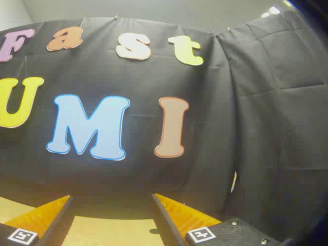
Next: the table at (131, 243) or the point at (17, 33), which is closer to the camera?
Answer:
the table at (131, 243)
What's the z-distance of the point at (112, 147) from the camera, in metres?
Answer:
0.610 m
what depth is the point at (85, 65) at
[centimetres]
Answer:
67.0 cm
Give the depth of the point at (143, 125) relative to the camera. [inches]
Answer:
26.6 in
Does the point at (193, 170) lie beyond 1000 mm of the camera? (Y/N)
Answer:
N
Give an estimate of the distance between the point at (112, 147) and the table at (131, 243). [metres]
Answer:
0.465 m
